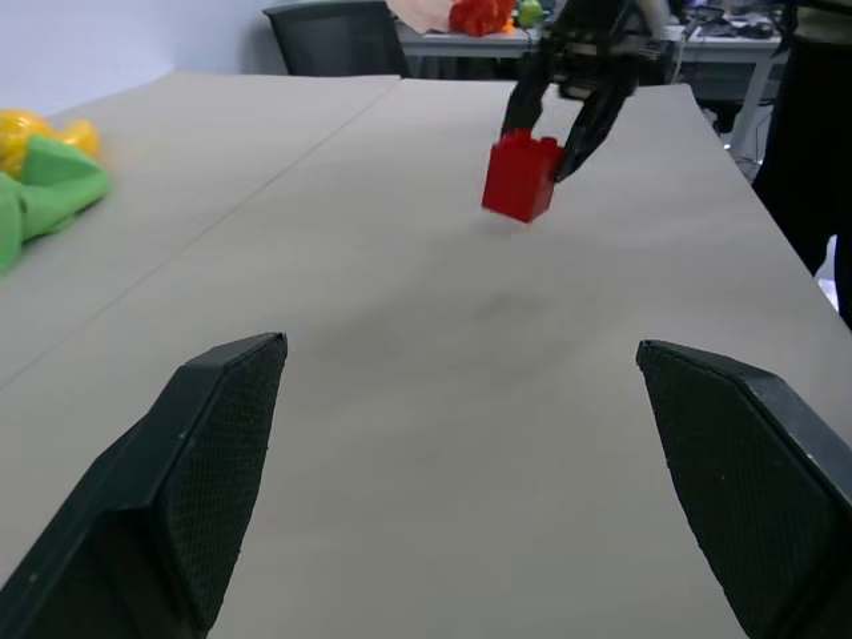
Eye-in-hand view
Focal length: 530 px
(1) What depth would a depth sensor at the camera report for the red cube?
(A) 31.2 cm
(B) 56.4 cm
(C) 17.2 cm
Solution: (A) 31.2 cm
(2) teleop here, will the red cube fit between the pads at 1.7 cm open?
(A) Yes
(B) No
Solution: (B) No
